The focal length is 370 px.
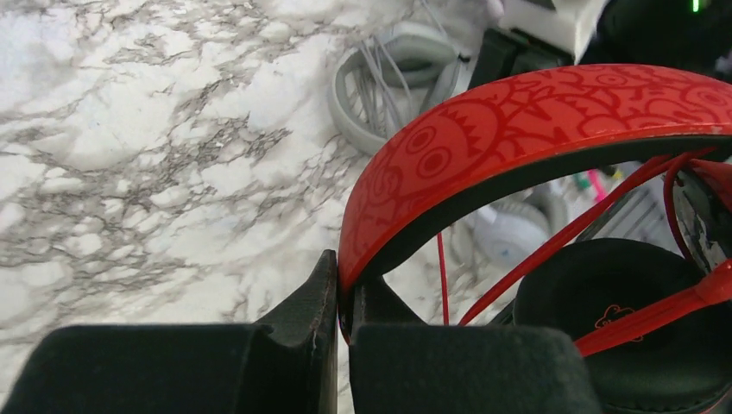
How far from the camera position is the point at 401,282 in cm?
51.1

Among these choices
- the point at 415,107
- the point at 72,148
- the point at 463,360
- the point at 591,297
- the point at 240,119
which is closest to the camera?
the point at 463,360

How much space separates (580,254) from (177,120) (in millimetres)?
440

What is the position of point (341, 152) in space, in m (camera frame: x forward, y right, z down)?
(0.516, -0.039, -0.081)

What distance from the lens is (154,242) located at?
40.6 cm

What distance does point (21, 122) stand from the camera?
38.1 centimetres

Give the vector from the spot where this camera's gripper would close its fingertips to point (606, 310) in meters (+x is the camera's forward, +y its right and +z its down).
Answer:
(0.016, 0.113, 0.026)

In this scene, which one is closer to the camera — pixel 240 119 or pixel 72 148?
pixel 72 148

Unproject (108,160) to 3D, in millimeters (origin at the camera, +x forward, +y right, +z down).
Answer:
(404, -286, -55)

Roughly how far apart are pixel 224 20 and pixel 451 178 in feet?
1.70

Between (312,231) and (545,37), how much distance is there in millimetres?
335

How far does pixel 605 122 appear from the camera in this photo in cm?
7.5

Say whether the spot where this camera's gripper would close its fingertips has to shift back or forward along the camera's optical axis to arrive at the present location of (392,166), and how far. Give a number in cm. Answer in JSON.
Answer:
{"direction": "back", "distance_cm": 4.9}

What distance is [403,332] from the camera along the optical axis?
33 millimetres

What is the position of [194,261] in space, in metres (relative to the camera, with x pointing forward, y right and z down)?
(0.418, -0.197, 0.057)

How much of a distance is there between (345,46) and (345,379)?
57.1 centimetres

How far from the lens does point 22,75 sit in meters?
0.39

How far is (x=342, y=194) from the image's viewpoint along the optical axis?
503mm

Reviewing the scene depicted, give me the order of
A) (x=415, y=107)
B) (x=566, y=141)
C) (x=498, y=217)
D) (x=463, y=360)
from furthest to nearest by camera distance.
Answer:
(x=415, y=107)
(x=498, y=217)
(x=566, y=141)
(x=463, y=360)

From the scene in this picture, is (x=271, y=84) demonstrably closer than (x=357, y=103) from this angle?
Yes

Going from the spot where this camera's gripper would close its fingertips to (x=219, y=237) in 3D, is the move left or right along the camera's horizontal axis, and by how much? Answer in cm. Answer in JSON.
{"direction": "left", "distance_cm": 16.7}

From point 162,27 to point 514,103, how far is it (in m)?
0.51

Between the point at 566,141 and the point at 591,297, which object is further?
the point at 591,297

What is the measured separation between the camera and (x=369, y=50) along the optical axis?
1.638ft

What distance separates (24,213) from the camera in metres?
0.37

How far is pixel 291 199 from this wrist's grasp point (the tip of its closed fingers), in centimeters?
34.0
